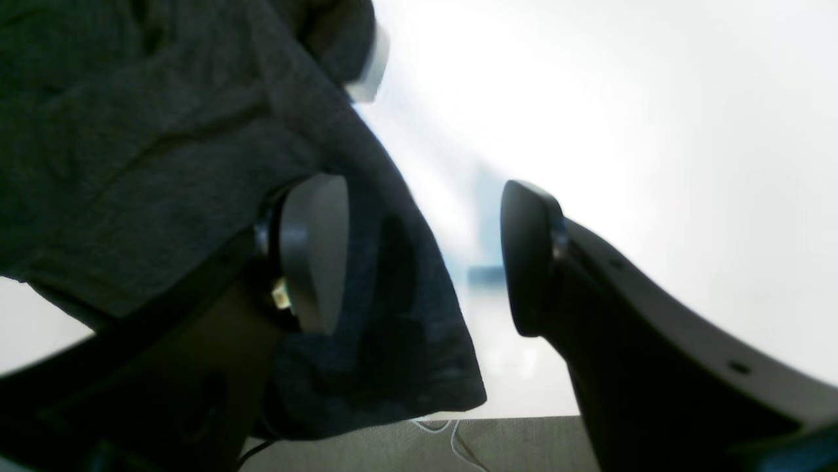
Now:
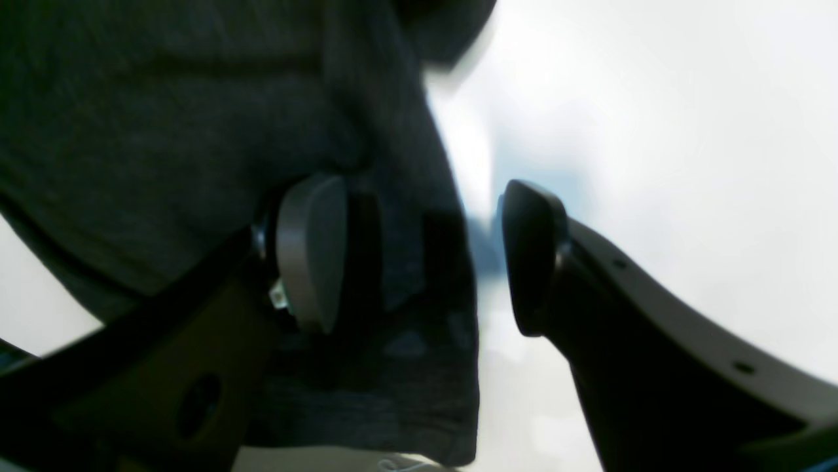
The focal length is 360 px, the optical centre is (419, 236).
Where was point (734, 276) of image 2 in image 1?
[635, 160]
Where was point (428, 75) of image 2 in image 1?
[352, 83]
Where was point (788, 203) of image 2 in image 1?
[650, 91]
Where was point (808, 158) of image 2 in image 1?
[650, 54]
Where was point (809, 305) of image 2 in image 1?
[706, 165]
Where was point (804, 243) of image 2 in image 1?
[677, 117]
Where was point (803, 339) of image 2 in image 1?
[715, 194]
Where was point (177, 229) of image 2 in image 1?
[199, 256]
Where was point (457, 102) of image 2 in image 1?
[380, 97]
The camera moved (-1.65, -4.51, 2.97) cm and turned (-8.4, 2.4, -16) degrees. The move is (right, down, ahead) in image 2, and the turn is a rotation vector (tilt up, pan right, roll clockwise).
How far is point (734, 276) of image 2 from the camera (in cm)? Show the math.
Match in image 1: (635, 160)
Lens distortion: small
Corrected for the turn = (635, 160) rotated by (8.4, -2.4, 16) degrees = (641, 168)
Disparity in y = 168 - 276 = -108 px
Pixels from centre = 168 - 236 = -68 px
Depth = (focal length * move down - pixels from centre * move ahead) / disparity = (360 * (-4.51) - (-68) * 2.97) / (-108) = (-1623.6 - (-201.96)) / (-108) = -1421.64 / (-108) = 13.2 cm
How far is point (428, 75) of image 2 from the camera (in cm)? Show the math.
Match in image 1: (352, 83)
Lens distortion: small
Corrected for the turn = (352, 83) rotated by (8.4, -2.4, 16) degrees = (387, -1)
Disparity in y = -1 - 75 = -76 px
Pixels from centre = -1 - 236 = -237 px
Depth = (focal length * move down - pixels from centre * move ahead) / disparity = (360 * (-4.51) - (-237) * 2.97) / (-76) = (-1623.6 - (-703.89)) / (-76) = -919.71 / (-76) = 12.1 cm
